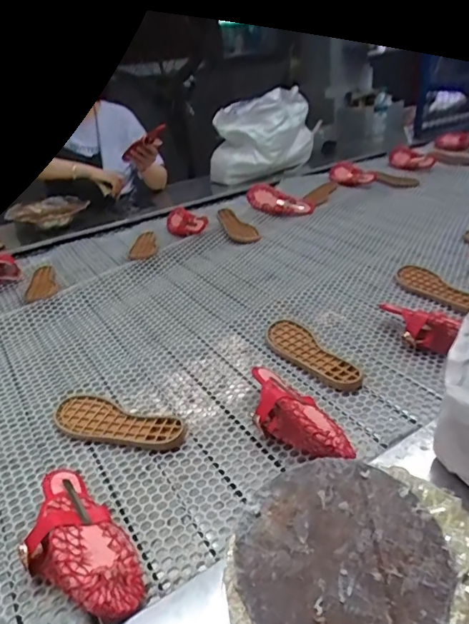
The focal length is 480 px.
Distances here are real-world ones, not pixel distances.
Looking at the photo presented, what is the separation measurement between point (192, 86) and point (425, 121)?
0.880 meters

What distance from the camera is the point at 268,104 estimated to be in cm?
144.9

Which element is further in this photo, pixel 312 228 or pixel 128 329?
pixel 312 228

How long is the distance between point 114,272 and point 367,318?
604mm

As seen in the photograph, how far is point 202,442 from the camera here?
669 mm

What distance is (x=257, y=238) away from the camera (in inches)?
49.41

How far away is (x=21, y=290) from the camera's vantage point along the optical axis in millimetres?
1107

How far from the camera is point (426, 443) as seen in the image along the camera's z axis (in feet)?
1.936

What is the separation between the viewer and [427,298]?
2.965 feet

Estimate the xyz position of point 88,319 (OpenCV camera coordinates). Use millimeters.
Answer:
(-301, 15, 986)

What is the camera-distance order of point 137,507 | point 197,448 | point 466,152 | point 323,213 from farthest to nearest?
point 466,152 > point 323,213 > point 197,448 > point 137,507

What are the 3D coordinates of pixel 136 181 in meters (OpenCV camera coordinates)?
(-0.325, -0.431, 1.581)

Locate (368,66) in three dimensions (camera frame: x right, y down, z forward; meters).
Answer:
(0.473, -0.866, 1.687)

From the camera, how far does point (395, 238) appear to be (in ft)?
4.193

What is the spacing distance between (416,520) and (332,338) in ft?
1.499

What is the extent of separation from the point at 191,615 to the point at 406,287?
736 millimetres

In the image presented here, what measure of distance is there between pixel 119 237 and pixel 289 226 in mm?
476

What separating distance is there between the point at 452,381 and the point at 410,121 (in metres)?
1.577

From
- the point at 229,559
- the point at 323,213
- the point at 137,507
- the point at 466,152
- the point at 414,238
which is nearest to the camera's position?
the point at 229,559

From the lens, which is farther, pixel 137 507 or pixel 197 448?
pixel 197 448

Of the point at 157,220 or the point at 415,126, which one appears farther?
the point at 415,126

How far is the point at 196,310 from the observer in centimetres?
97.8

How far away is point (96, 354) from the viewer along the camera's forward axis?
0.874 meters
